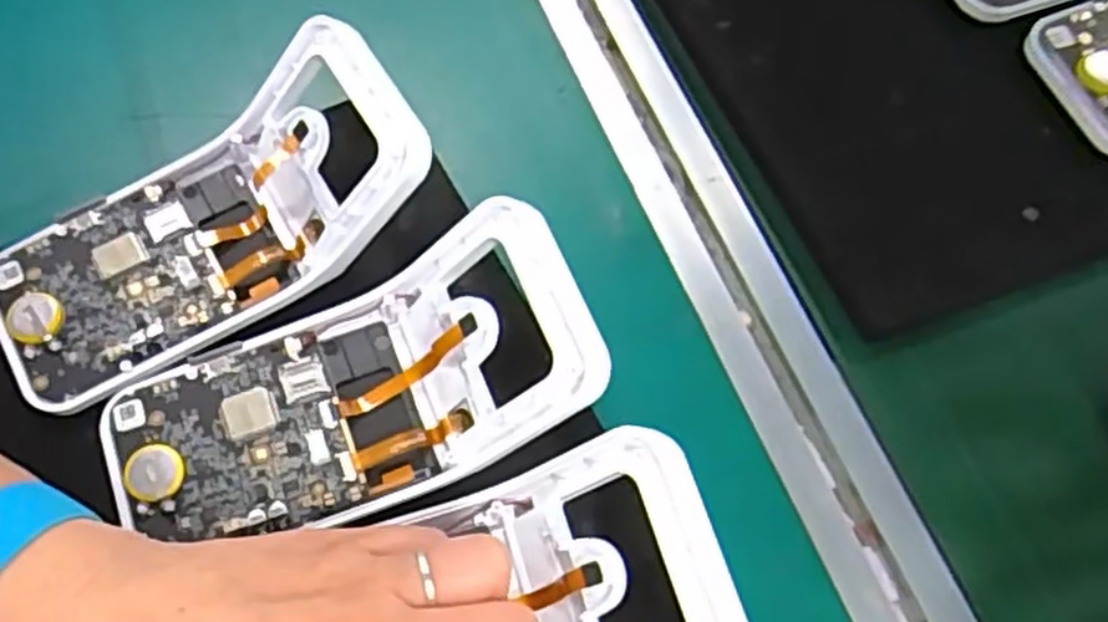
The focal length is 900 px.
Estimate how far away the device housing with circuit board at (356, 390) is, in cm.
31.6
